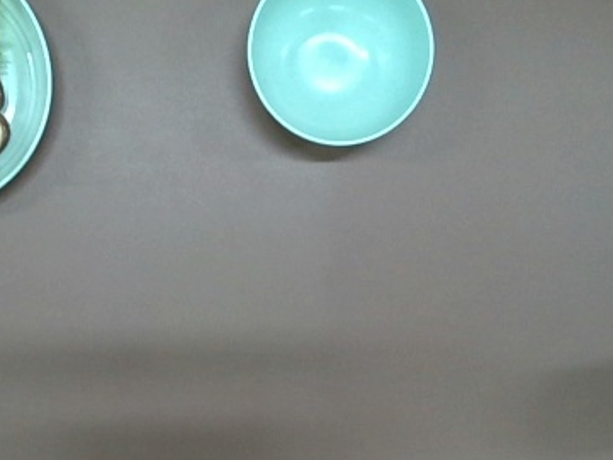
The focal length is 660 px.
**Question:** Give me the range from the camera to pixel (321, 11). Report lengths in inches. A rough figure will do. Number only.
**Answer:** 21

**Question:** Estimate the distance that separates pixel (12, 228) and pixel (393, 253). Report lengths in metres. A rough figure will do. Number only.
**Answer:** 0.31

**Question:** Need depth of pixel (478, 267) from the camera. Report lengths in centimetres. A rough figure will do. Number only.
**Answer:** 57

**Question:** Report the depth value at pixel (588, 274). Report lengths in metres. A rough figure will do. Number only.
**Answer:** 0.59

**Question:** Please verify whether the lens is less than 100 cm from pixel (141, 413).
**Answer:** yes

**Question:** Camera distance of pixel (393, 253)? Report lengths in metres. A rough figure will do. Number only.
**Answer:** 0.56

